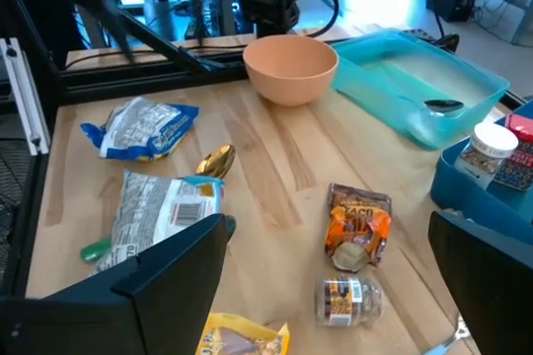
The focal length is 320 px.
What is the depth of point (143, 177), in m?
0.335
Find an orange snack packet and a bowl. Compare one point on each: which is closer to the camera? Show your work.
Orange snack packet: at (358, 226), depth ≈ 34.5 cm
Bowl: at (290, 60), depth ≈ 56.4 cm
Depths: 34.5 < 56.4
Closer to the camera: orange snack packet
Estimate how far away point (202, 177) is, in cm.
36.9
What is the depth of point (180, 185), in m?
0.341
